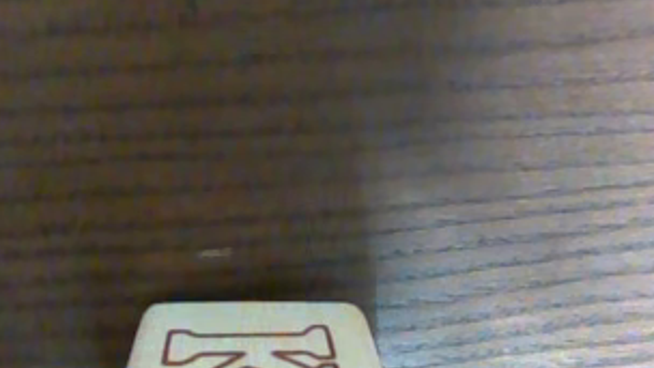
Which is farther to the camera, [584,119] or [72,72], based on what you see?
[584,119]

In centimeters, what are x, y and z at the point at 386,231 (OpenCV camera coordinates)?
(0.8, 0.7, 10.1)

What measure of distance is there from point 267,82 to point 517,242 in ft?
0.146

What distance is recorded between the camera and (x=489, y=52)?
0.319 ft

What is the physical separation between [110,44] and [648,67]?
0.245 feet

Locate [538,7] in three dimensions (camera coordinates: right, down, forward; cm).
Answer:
(2.8, -2.4, 9.7)

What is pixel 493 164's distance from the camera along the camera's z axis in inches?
4.02

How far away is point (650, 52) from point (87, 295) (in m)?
0.085

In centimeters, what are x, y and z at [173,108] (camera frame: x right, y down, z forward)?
(-2.0, -1.0, 8.8)

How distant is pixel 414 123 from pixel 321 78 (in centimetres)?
1.5

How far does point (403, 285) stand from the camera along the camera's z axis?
104mm

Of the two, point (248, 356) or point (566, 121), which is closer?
point (248, 356)

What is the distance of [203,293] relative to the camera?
96 mm

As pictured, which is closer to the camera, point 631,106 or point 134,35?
point 134,35

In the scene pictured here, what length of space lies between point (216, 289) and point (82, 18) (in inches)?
1.59

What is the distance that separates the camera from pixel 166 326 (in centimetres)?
8.8

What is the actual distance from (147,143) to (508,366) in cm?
6.5

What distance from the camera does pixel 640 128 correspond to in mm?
106

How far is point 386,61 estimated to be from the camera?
94mm

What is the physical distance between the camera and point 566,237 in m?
0.109

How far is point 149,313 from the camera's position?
9.0cm
